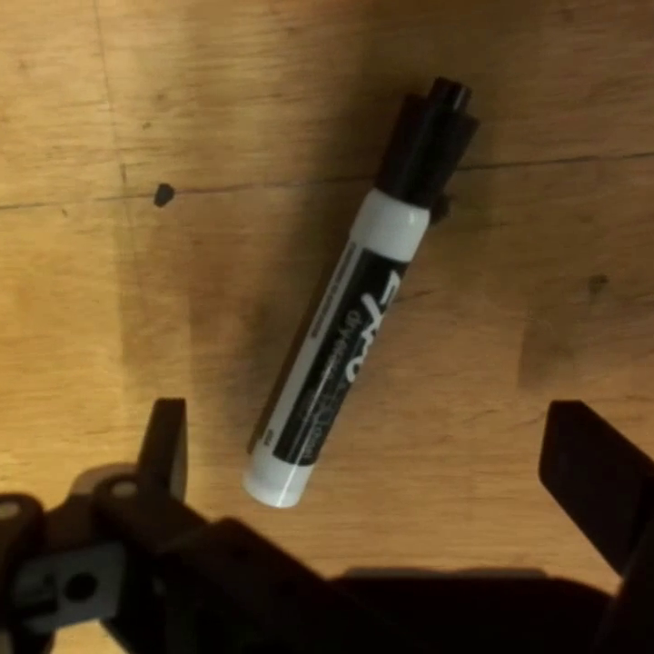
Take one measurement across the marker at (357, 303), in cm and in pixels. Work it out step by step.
Actual size ≈ 12.0 cm
Endpoints: (269, 504), (456, 82)
Size in the image = √((456 − 269)² + (504 − 82)²) = 462 px
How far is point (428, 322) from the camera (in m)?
0.185
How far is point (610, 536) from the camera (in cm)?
13.2
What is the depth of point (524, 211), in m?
0.171
